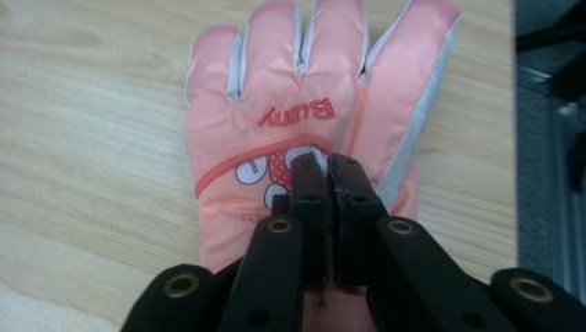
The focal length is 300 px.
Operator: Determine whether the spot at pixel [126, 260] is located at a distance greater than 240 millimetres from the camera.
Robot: Nope.
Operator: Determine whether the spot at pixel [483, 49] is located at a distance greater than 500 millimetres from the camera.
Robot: Nope.
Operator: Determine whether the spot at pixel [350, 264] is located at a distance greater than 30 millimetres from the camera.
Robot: Yep.
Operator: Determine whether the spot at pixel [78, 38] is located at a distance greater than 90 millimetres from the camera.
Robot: Yep.
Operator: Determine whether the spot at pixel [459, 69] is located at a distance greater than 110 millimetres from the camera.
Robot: Yep.
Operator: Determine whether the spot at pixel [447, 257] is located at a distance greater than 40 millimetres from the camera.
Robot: Yep.
